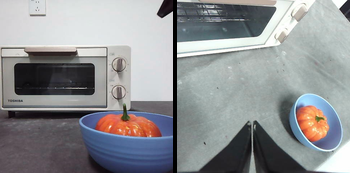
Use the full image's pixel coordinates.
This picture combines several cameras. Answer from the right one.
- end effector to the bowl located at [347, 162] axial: 23 centimeters
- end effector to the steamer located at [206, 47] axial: 26 centimeters
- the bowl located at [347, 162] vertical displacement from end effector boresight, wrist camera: down: 26 centimeters
